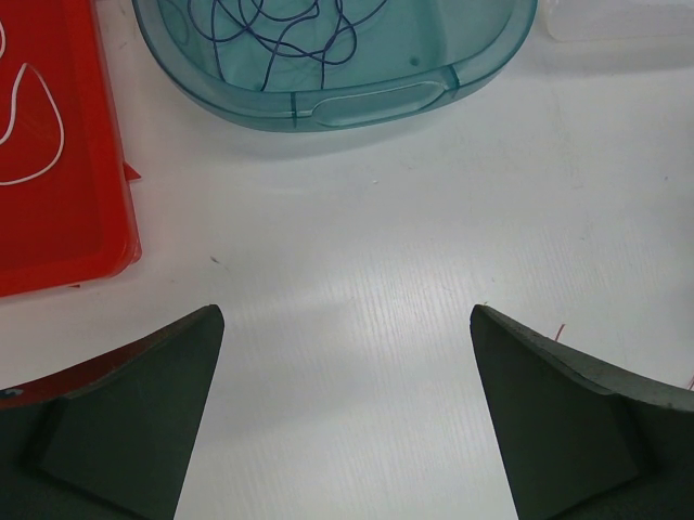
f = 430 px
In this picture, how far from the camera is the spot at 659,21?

0.351 m

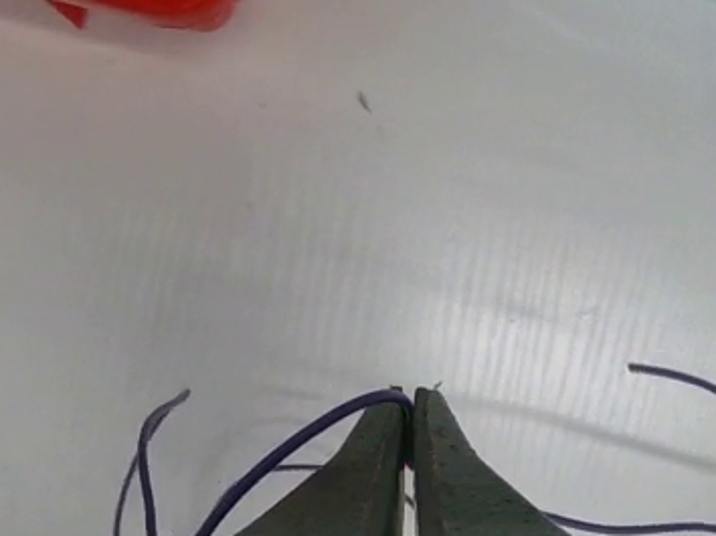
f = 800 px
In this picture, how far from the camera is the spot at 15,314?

0.265 m

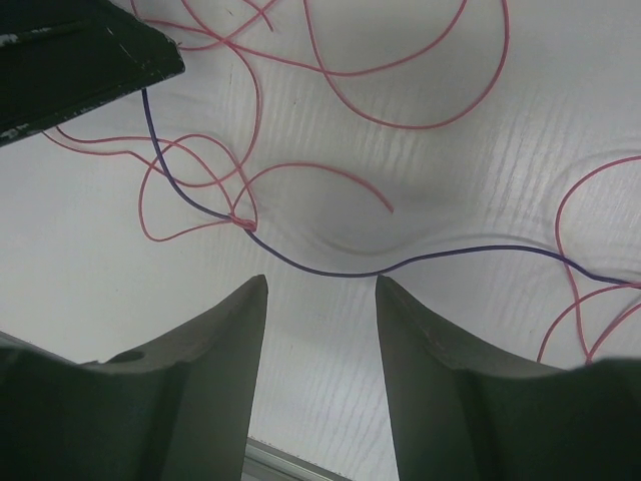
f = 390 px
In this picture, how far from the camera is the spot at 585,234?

0.164 m

